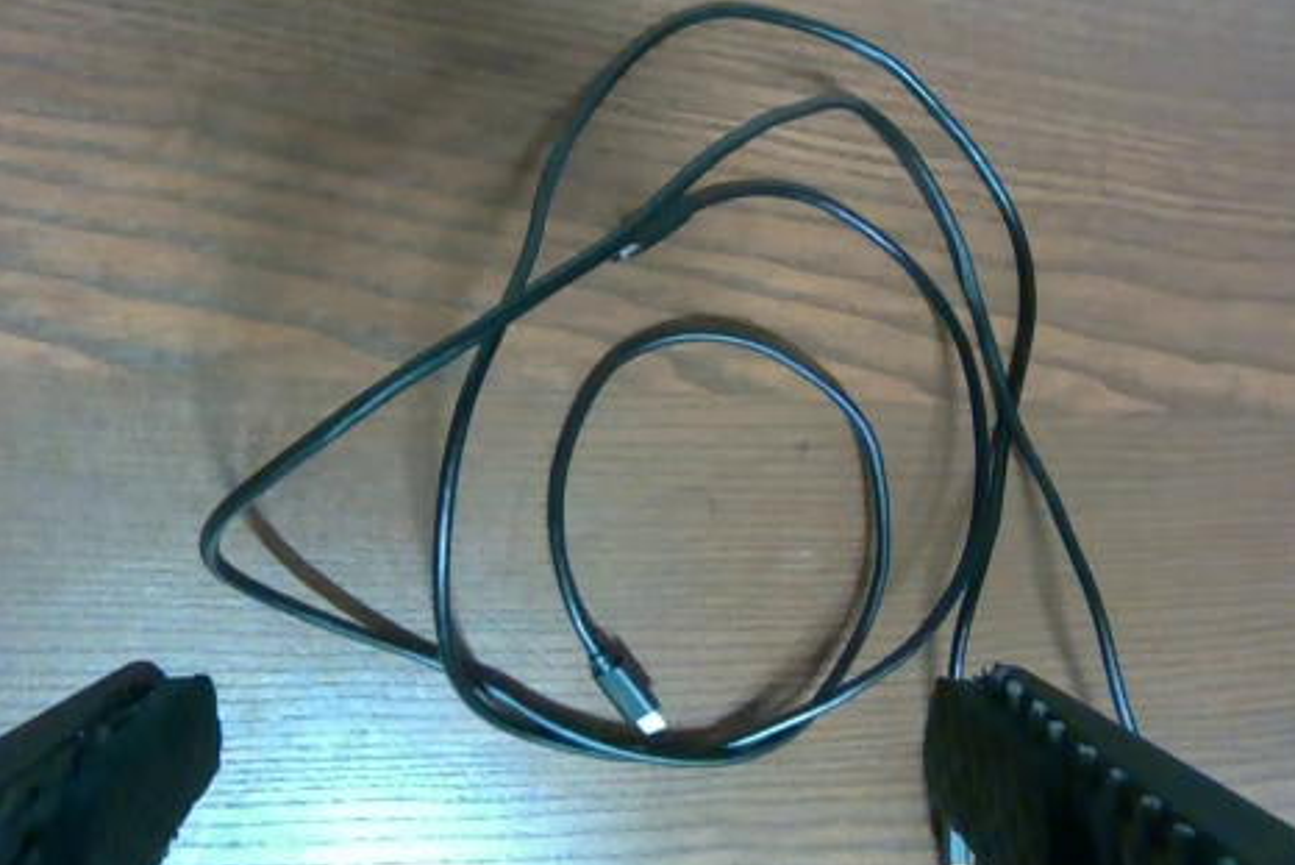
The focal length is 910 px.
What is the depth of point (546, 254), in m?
0.283
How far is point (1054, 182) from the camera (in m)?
0.342
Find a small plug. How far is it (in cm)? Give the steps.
Position in the image: (618, 674)
Endpoints: (603, 654), (661, 729)
Size in the image = √((661 - 603)² + (729 - 654)²) = 95 px
Actual size ≈ 3.0 cm
Depth = focal length × actual size / size in the image = 910 × 3.0 / 95 = 28.7 cm
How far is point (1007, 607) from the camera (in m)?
0.326
